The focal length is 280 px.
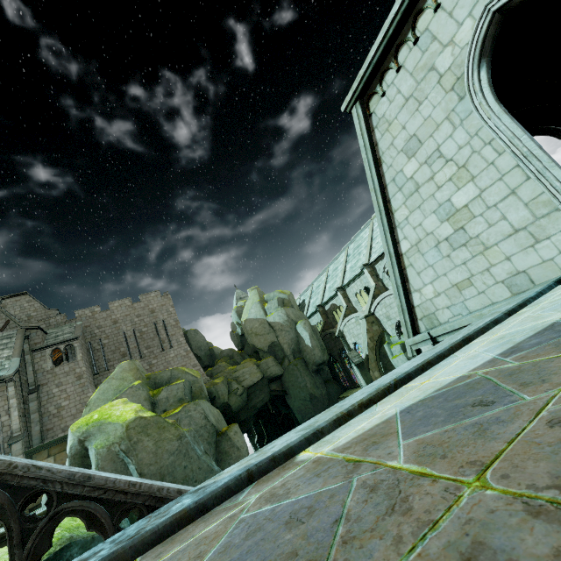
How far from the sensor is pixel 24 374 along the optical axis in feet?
78.9

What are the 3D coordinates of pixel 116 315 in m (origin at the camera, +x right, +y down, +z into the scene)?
(-18.48, 3.89, 31.55)

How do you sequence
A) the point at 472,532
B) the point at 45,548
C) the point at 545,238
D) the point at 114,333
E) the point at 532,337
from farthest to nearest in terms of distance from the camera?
the point at 114,333 > the point at 545,238 > the point at 45,548 > the point at 532,337 > the point at 472,532

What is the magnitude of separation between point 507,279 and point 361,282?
92.6 ft

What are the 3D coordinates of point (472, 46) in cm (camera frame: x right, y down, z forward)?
(344, -420, 502)

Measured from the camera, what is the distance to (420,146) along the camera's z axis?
248 inches

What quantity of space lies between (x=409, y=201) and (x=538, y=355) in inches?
230

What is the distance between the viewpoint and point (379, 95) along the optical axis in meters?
6.84

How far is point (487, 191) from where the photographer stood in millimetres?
5398

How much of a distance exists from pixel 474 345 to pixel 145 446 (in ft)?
40.2

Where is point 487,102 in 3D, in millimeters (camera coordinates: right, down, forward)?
(3805, -3274, 5148)

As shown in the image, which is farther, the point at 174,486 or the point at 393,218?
the point at 393,218

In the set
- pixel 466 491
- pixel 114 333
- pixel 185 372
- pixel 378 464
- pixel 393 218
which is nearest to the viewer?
pixel 466 491

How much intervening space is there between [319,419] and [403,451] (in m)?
1.30

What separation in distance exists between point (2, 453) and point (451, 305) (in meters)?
28.9

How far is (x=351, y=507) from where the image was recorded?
1.08 meters

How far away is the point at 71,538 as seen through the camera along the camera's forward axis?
590 centimetres

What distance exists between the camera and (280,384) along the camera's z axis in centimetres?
3291

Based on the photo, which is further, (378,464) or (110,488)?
(110,488)

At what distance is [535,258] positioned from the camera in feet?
16.5

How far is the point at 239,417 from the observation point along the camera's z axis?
95.7ft

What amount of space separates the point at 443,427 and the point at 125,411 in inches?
557

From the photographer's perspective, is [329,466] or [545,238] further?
[545,238]
